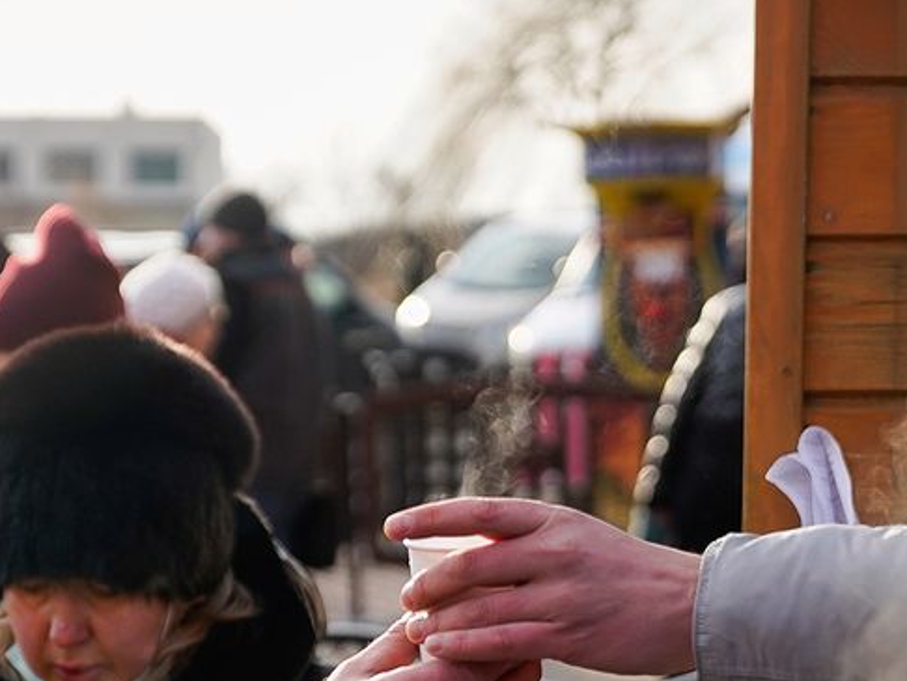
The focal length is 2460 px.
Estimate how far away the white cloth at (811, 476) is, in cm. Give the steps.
Opposite edges: (812, 425), (811, 527)
Actual size ~ 12.1 cm
Size in the image = sqrt((812 - 811)**2 + (527 - 425)**2) = 102 px
Depth = focal length * actual size / size in the image = 2460 * 12.1 / 102 = 291.8 cm
